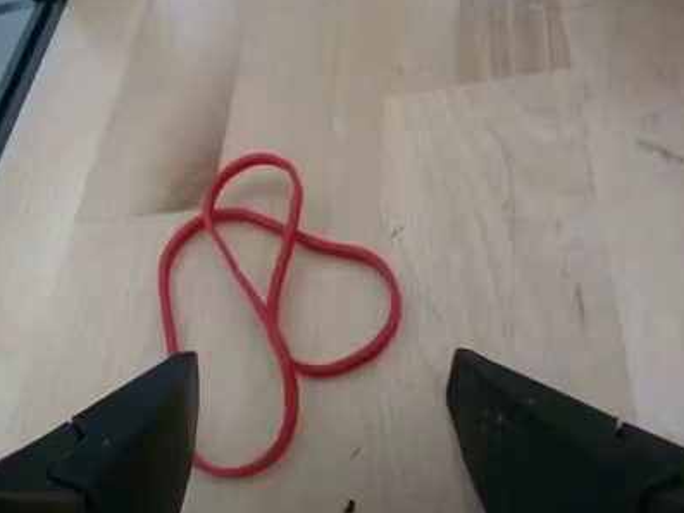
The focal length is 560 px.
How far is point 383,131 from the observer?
15.3 cm

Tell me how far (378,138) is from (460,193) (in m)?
0.029

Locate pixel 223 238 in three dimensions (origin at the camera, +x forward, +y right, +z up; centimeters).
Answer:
(14.7, -3.2, 0.5)

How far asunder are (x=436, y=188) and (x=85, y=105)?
13.1 centimetres

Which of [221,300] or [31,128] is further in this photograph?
[31,128]

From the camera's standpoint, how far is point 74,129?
187 millimetres

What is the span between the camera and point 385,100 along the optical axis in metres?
0.158

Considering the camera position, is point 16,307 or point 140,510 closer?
point 140,510

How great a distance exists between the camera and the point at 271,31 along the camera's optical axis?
0.611ft

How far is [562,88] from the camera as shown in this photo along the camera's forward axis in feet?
0.479

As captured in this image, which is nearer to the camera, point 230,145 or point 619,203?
point 619,203

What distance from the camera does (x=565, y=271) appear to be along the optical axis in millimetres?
122

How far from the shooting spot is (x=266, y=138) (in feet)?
0.531

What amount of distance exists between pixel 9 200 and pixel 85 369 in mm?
78

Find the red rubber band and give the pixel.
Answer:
[271,310]

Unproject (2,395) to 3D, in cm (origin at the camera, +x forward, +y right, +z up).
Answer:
(13.8, -9.1, -3.7)

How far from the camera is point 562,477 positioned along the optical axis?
0.246ft

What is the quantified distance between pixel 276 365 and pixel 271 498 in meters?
0.028
